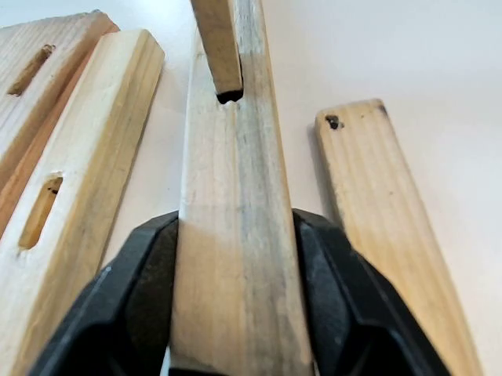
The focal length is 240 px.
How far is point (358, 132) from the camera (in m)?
0.105
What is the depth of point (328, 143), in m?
0.105
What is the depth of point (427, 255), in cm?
8.2
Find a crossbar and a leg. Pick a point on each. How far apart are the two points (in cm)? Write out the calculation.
Crossbar: at (215, 38), depth ≈ 8.4 cm
Leg: at (235, 258), depth ≈ 7.7 cm
Offset in the image plane ≈ 7.6 cm
Depth offset = 8.4 - 7.7 = 0.7 cm
Straight-line distance = √(offset in the image plane² + depth offset²) = √(7.6² + 0.7²) = 7.6 cm
